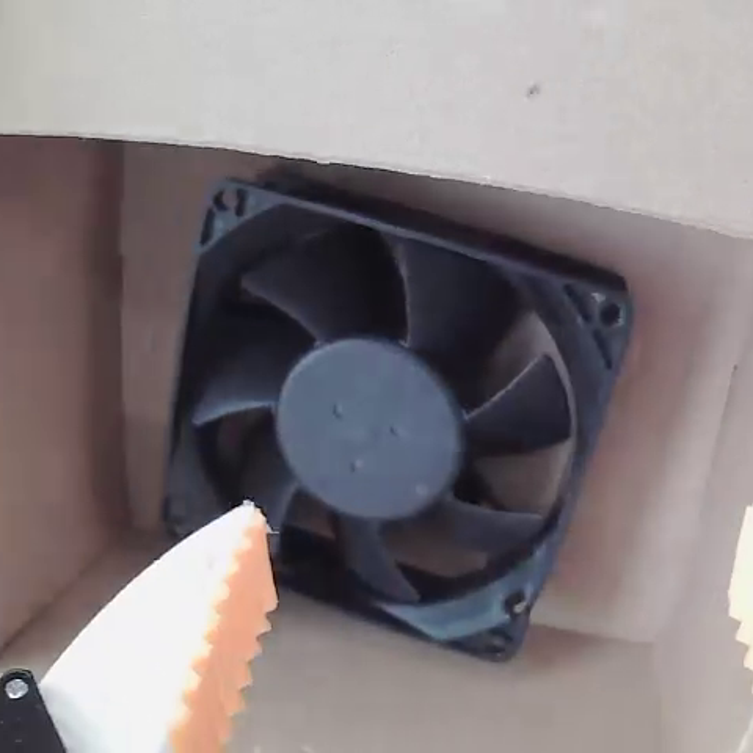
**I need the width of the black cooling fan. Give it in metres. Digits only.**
0.097

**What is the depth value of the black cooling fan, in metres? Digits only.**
0.191

